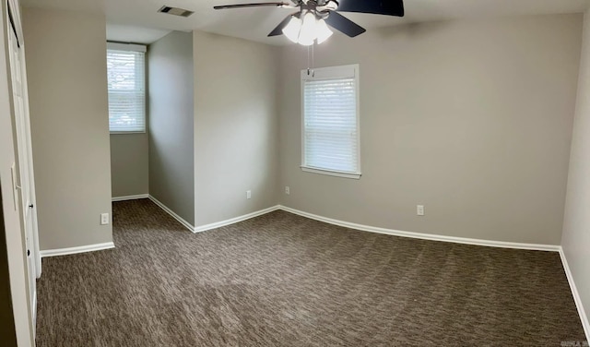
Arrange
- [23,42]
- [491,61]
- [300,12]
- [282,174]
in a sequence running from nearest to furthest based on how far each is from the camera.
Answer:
1. [300,12]
2. [23,42]
3. [491,61]
4. [282,174]

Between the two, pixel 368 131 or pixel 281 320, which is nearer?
pixel 281 320

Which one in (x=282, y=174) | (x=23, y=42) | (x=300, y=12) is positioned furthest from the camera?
(x=282, y=174)

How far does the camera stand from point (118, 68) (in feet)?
19.2

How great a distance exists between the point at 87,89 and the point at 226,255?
7.06 feet

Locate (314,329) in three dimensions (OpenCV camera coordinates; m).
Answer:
(0.13, 1.06, 2.61)

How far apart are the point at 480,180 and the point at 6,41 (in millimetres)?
4084

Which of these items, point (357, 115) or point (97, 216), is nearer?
point (97, 216)

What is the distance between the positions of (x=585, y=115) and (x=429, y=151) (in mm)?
1459

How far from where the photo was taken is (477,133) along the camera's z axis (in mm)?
4031

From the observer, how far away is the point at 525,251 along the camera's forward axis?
394cm

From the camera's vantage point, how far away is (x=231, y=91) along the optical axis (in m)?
4.87

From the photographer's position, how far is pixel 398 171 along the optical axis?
4.50 metres

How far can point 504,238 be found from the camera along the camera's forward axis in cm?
408

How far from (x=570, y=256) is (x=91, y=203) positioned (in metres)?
4.56

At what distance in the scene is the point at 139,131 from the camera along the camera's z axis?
6.11m

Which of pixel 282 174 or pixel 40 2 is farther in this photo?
pixel 282 174

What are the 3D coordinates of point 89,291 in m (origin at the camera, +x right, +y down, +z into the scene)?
(-1.68, 0.96, 3.13)

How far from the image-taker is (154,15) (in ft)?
12.5

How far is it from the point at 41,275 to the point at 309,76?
143 inches

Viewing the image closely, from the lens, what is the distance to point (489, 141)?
3992 millimetres

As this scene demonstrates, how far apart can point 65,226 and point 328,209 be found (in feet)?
9.99

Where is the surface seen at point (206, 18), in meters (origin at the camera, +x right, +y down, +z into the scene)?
(-0.91, -1.58, 3.91)
